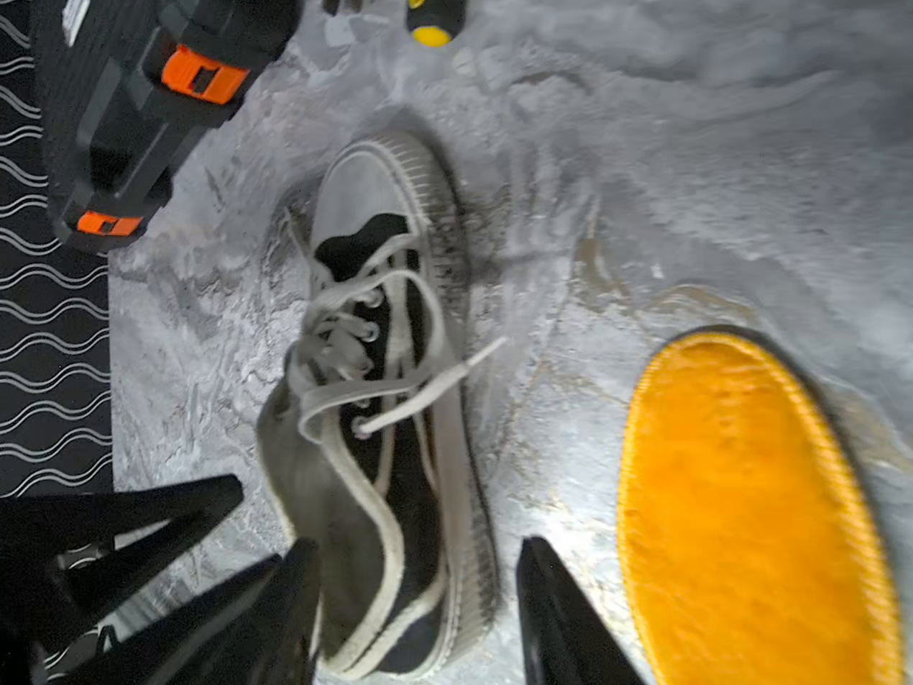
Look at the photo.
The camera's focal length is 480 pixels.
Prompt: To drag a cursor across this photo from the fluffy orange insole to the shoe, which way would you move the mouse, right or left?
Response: Left

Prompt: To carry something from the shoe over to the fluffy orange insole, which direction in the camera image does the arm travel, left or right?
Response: Right

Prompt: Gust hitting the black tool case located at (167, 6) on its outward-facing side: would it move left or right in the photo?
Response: Right

